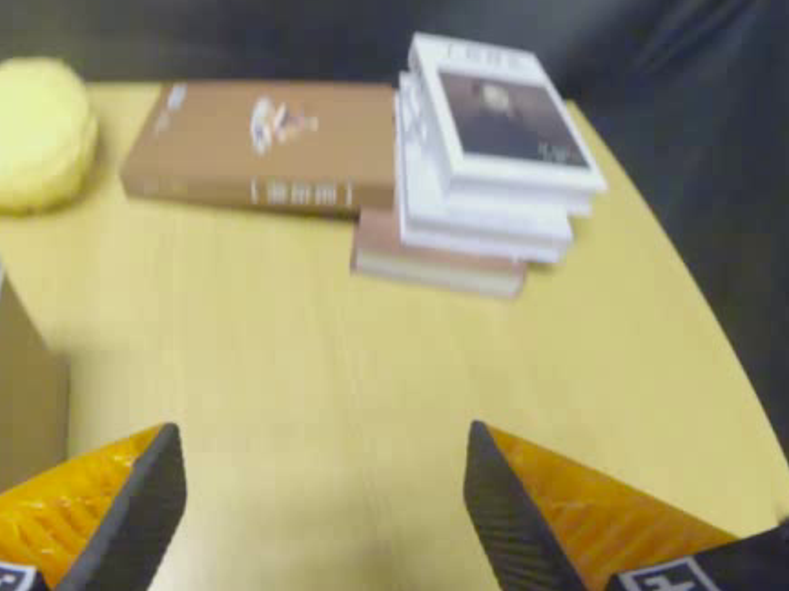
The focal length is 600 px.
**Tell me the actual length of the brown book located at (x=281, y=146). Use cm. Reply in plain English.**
Maybe 26.2 cm.

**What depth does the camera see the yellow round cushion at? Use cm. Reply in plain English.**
47.1 cm or so.

